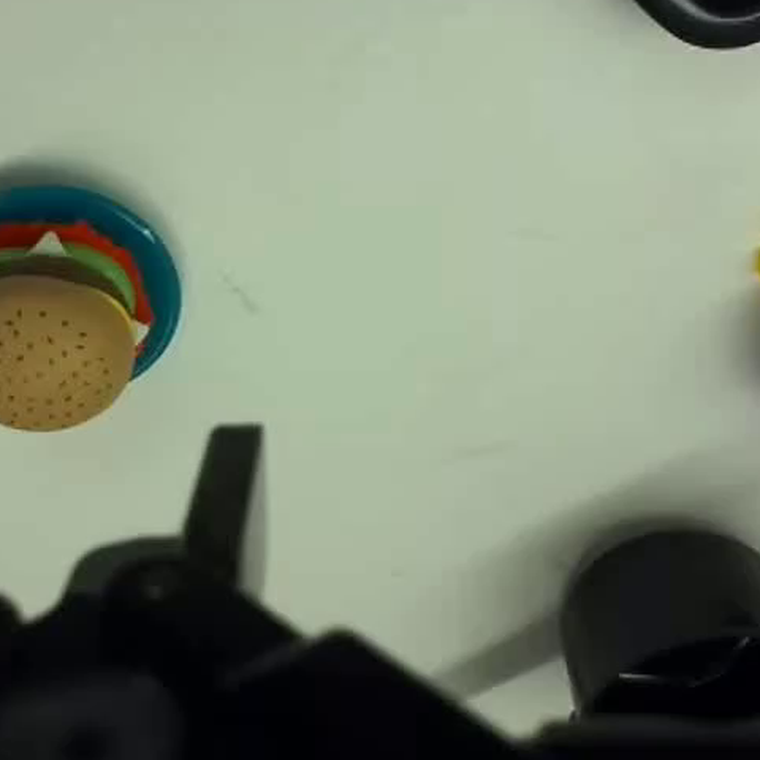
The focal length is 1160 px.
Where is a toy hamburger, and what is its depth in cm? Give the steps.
Position in the image: (56, 277)
Endpoints: (29, 187), (86, 419)
Size in the image = sqrt((86 - 29)^2 + (419 - 187)^2) = 239 px
Real size ≈ 9.3 cm
Distance from the camera = focal length * real size / size in the image = 1160 * 9.3 / 239 = 45.1 cm
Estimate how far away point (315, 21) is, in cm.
43.9
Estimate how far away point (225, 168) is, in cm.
46.3
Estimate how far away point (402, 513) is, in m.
0.548
